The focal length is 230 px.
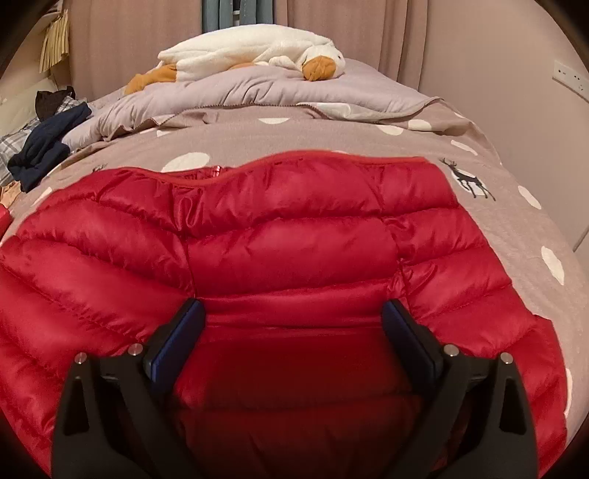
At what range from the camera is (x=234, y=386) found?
0.237 ft

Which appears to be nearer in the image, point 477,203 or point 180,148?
point 477,203

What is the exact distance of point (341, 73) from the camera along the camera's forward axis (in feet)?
1.836

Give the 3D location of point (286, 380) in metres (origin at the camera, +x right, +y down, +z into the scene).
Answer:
(-0.004, 0.054, 0.077)

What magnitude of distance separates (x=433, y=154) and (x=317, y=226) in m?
0.320

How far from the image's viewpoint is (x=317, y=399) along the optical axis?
68 mm

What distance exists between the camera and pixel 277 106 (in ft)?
1.232

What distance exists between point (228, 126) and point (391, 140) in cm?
26.8

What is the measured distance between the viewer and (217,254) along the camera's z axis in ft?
0.342

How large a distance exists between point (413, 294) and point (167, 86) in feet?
1.834

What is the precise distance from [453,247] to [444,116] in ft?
1.620

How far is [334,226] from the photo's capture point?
0.351 feet

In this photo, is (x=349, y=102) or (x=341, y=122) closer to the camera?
(x=341, y=122)

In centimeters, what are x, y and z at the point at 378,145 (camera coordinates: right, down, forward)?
(12.3, -14.3, 30.0)

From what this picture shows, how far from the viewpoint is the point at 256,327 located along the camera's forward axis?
0.106 metres

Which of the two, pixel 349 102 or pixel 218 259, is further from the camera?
pixel 349 102

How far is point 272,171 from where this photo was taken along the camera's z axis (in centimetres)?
10.9

